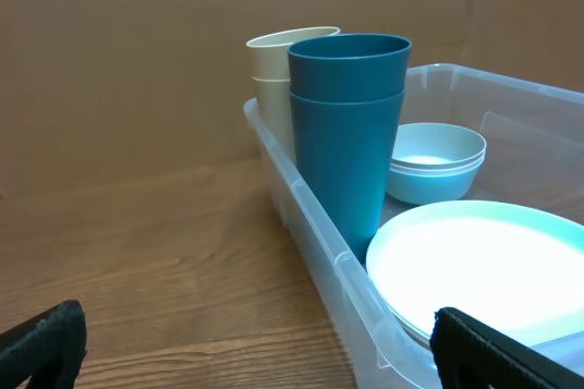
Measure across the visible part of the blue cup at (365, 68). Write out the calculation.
Physical size ≈ 8.0 cm
Opposite edges: (290, 68), (406, 68)
Apparent size = 406 - 290 = 116 px
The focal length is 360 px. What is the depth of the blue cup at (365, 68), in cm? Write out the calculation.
Depth = focal length · physical size / apparent size = 360 · 8.0 / 116 = 24.8 cm
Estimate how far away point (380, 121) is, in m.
0.254
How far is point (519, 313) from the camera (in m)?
0.255
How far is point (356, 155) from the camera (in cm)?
26.8
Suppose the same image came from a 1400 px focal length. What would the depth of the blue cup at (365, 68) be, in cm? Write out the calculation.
Depth = focal length · physical size / apparent size = 1400 · 8.0 / 116 = 96.6 cm
